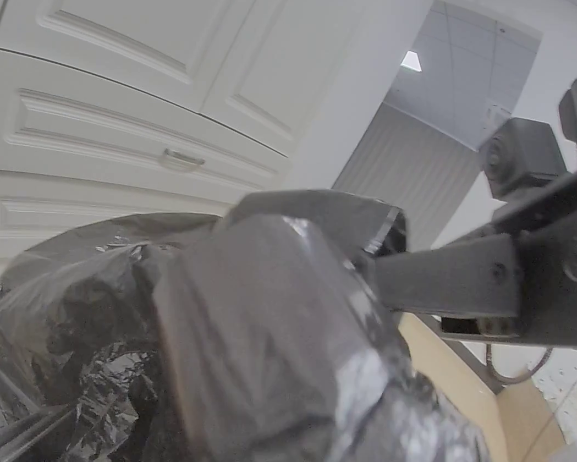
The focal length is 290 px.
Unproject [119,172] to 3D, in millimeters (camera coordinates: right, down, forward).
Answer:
(-312, -121, 478)

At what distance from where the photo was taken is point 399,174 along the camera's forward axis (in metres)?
6.162

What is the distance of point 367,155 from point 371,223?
654.1 cm

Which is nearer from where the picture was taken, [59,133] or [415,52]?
[59,133]

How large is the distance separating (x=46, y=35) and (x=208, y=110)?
1.138 feet

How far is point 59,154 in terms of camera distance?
1.200 feet

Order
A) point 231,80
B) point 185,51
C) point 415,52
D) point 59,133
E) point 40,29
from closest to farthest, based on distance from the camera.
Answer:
1. point 40,29
2. point 59,133
3. point 185,51
4. point 231,80
5. point 415,52

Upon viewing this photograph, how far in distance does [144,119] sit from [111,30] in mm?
167

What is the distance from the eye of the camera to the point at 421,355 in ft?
5.092

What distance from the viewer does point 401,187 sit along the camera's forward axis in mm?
6137

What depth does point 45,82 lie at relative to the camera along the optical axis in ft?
0.971

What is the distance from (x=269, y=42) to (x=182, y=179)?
36.8 centimetres

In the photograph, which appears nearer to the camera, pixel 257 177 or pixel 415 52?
pixel 257 177

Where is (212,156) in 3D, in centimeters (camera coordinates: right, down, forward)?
(-16.9, -17.5, 63.9)

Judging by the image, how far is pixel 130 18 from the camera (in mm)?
354

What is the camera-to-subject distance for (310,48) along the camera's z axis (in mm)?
701

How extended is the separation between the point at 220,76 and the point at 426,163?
6.285m

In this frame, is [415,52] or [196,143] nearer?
[196,143]

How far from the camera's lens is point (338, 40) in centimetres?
76.0

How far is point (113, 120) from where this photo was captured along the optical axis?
41.7 centimetres

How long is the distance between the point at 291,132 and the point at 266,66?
0.773 ft

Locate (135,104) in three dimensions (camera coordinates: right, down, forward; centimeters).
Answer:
(-25.1, -23.2, 43.5)

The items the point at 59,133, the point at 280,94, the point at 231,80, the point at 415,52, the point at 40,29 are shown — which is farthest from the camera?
the point at 415,52
